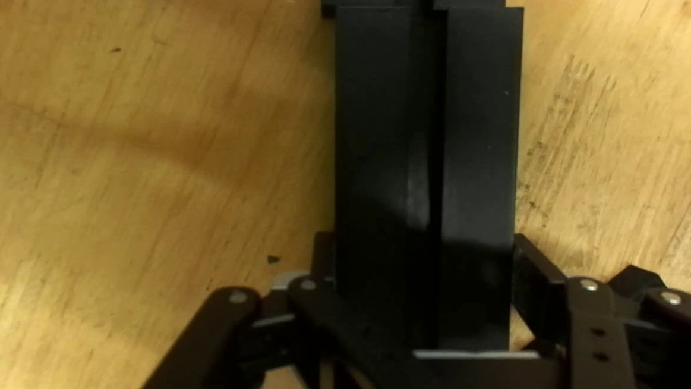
[INFO] distance camera to pixel (167, 198): 16.3 centimetres
[INFO] distance camera to pixel (55, 196): 16.0 centimetres
[INFO] pixel (637, 249) z distance from camera: 17.8 centimetres
[INFO] straight-line distance pixel (240, 250) to pixel (55, 196): 7.0 centimetres
